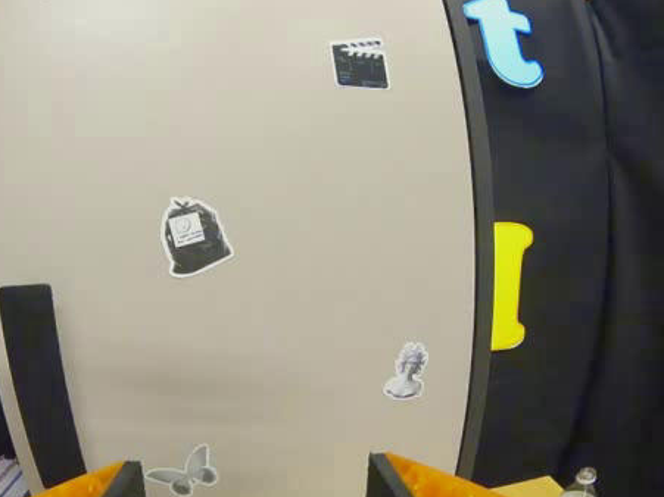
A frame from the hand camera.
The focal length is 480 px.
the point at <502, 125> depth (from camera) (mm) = 1029
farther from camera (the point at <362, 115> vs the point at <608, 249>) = point at <608, 249>
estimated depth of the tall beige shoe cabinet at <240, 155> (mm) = 310
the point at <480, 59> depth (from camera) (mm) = 1004
